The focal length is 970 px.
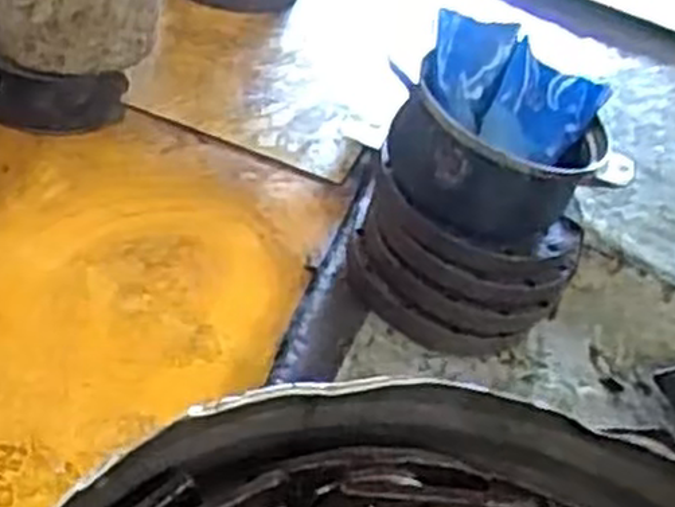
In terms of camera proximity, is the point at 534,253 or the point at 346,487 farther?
the point at 534,253

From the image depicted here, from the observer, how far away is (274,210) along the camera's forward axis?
4.725ft

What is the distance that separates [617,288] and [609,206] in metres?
0.202

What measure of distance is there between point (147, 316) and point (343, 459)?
2.060 ft

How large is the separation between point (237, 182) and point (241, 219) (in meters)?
0.100

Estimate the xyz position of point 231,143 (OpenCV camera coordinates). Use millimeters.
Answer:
(-168, -175, 1523)

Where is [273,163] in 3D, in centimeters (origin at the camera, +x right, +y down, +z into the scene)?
(-10.1, -14.1, 151.0)

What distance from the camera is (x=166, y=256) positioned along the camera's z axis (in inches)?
51.33

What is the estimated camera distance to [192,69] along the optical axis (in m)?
1.628

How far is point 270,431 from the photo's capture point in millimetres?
631

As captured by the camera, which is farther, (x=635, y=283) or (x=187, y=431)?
(x=635, y=283)

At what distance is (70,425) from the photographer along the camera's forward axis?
1.087m

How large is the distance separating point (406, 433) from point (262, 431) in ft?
0.328

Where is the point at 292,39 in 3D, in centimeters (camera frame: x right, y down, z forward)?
(-8.4, -39.4, 178.0)

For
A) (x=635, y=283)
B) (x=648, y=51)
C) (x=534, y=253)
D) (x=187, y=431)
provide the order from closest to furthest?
(x=187, y=431) < (x=534, y=253) < (x=635, y=283) < (x=648, y=51)

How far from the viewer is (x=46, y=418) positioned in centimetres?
108.0

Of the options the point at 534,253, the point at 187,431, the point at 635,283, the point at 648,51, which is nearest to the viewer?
the point at 187,431

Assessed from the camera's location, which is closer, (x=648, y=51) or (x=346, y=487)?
(x=346, y=487)

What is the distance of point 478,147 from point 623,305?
40.8cm

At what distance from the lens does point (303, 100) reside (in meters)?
1.645

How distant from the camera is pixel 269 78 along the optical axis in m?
1.675

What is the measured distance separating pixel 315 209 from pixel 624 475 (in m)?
0.843

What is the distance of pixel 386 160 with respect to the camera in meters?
1.243
